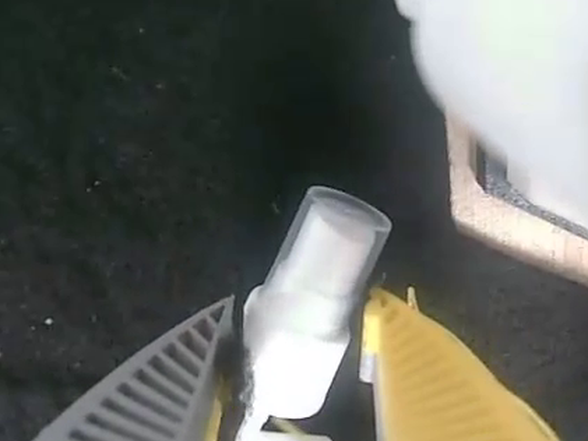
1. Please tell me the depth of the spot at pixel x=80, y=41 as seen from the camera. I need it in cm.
Approx. 12 centimeters.
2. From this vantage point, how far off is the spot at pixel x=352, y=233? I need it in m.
Approx. 0.11 meters.
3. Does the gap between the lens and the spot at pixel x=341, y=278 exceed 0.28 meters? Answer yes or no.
No.
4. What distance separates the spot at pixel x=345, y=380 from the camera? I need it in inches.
Approx. 6 inches.
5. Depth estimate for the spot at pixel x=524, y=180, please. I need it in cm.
Approx. 12 centimeters.
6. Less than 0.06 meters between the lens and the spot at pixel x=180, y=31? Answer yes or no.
No.
